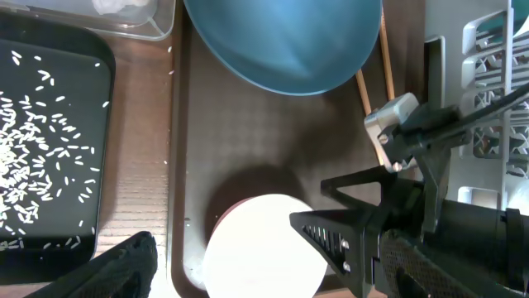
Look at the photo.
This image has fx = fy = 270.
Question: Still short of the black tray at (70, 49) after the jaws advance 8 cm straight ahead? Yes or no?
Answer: yes

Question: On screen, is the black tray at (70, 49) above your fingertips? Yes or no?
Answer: yes

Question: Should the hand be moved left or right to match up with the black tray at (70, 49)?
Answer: left

